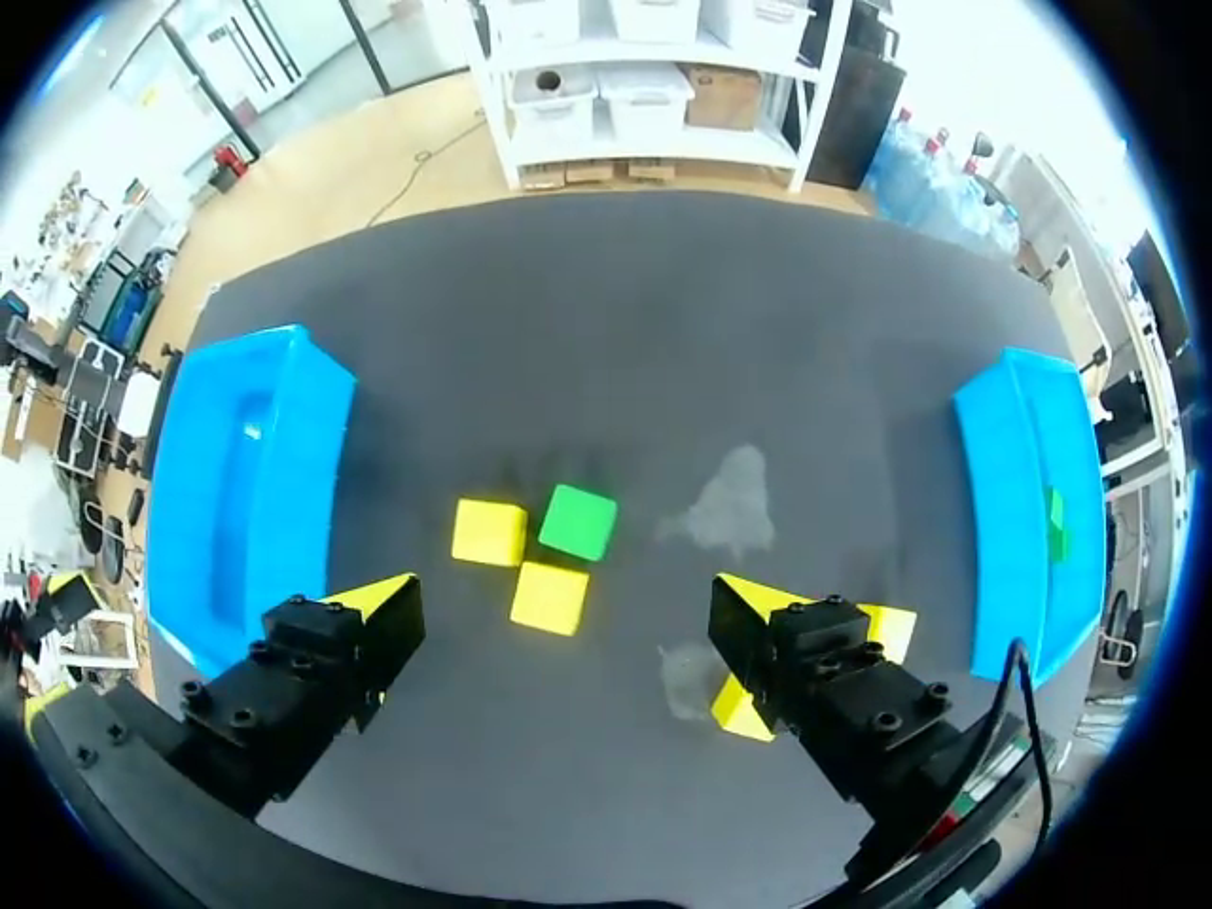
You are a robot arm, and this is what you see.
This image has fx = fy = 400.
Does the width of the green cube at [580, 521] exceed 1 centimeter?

yep

